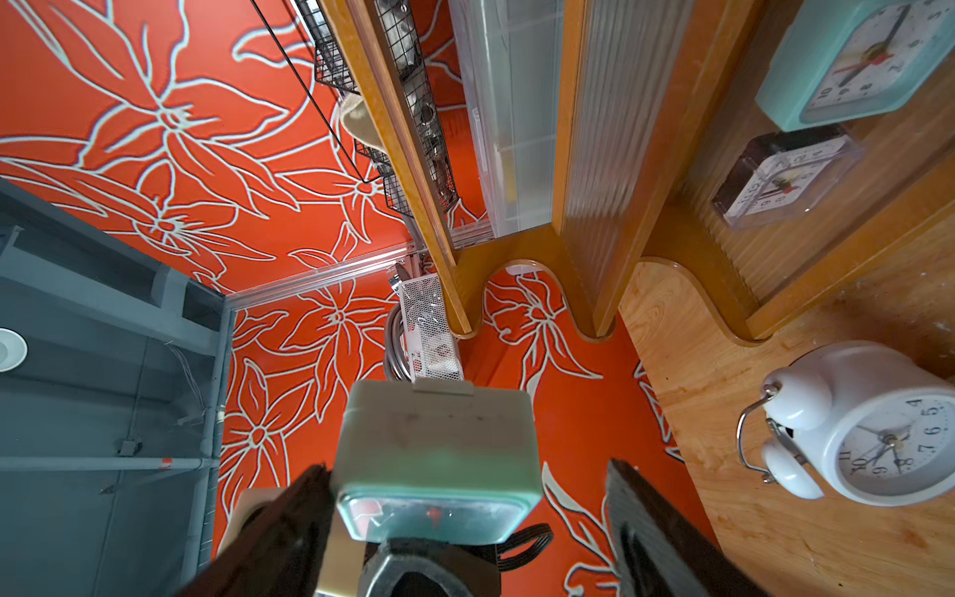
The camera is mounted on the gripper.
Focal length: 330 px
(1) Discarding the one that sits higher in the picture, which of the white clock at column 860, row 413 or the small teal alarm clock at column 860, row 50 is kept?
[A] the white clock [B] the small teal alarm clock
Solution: [A]
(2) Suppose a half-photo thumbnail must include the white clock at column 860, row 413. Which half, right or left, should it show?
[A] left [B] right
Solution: [B]
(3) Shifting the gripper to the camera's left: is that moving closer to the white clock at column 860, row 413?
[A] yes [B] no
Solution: [B]
